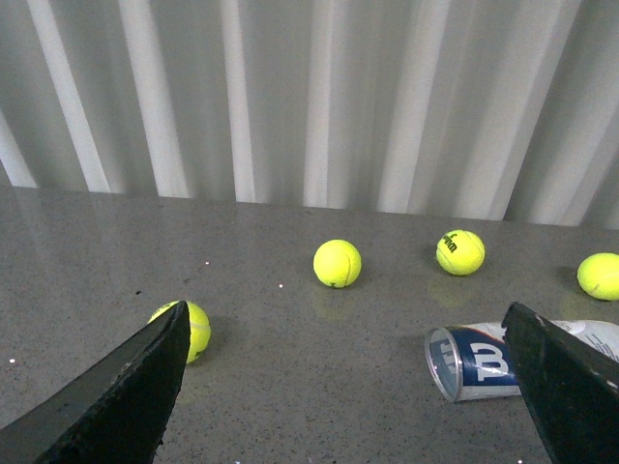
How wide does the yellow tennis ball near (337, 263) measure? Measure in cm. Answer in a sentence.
The physical width of the yellow tennis ball near (337, 263) comes out to 6.6 cm.
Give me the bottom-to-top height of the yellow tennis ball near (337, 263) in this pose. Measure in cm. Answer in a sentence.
The yellow tennis ball near (337, 263) stands 6.3 cm high.
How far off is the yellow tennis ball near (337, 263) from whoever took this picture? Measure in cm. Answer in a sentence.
From the lens, the yellow tennis ball near (337, 263) is about 52.2 cm away.
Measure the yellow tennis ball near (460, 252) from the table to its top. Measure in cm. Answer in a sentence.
As it sits, the yellow tennis ball near (460, 252) is 5.9 cm tall.
